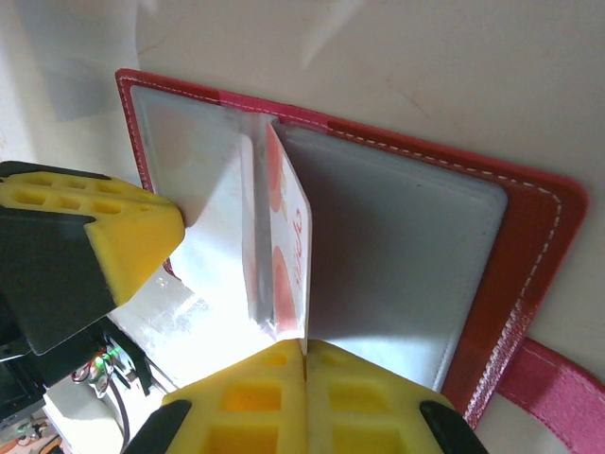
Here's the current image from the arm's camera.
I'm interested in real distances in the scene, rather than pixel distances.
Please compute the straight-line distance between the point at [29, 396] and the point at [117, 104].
0.300 meters
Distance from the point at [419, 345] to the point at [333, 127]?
0.065 meters
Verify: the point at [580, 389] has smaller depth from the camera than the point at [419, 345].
yes
